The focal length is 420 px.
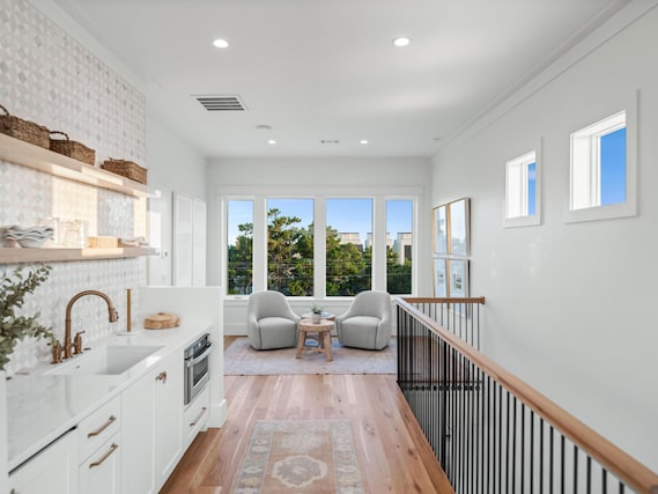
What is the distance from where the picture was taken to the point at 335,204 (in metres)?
6.87

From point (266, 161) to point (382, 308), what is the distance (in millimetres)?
2901

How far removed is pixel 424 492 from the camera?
2506mm

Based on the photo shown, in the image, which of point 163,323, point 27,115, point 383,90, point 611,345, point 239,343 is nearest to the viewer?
point 27,115

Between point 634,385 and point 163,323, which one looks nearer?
point 634,385

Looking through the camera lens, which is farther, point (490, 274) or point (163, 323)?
point (490, 274)

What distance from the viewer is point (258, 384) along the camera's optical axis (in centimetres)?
438

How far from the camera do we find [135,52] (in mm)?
2978

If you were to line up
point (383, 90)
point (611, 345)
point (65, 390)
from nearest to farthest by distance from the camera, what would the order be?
point (65, 390) → point (611, 345) → point (383, 90)

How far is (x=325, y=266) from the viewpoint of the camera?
6.85 meters

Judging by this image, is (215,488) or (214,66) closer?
(215,488)

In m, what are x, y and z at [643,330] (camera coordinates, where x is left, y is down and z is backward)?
(-1.70, 0.45, -2.33)

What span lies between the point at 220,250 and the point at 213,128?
2.26 metres

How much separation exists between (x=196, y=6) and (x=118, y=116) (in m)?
1.17

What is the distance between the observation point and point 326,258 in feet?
22.6

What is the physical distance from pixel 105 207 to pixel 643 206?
131 inches

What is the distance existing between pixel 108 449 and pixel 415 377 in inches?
106

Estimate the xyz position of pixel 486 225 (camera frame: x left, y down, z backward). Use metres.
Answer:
(-1.67, -0.23, -4.56)

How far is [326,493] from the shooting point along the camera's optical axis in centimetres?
248

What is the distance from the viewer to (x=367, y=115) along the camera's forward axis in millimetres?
4466

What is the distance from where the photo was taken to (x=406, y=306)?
3808 mm

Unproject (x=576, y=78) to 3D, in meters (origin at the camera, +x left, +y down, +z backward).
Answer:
(-1.69, -1.15, -2.93)

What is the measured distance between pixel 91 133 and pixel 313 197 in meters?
4.21
